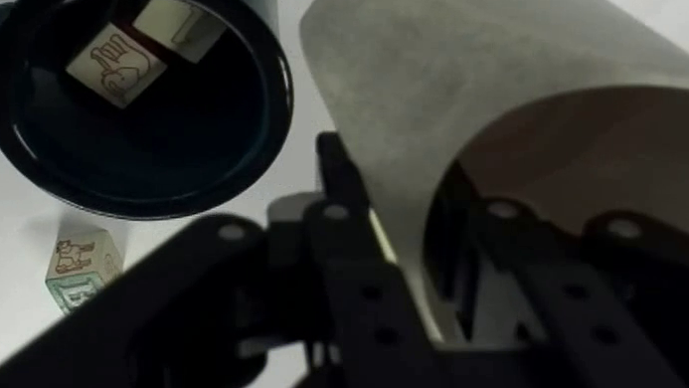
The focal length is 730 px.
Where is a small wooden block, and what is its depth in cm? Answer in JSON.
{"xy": [86, 263], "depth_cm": 38.3}
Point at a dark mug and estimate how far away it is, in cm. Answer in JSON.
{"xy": [143, 143], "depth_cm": 28.7}
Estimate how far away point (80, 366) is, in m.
0.090
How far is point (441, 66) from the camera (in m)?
0.153
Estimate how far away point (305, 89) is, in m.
0.353
